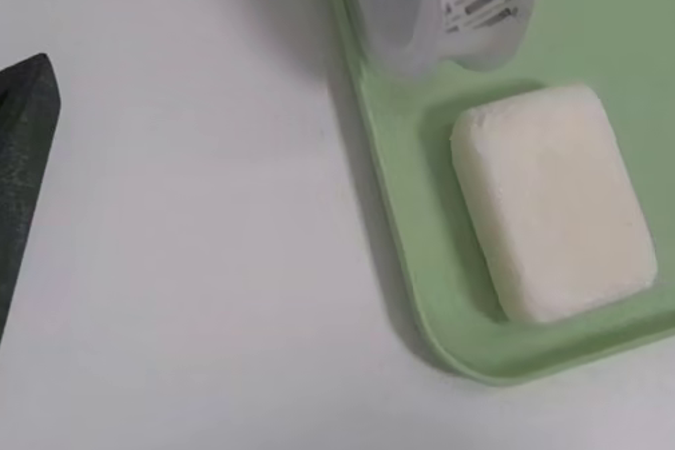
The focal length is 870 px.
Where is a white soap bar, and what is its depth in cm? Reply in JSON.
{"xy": [556, 212], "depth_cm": 32.2}
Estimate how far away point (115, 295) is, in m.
0.313
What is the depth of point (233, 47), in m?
0.344
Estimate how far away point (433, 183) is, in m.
0.344
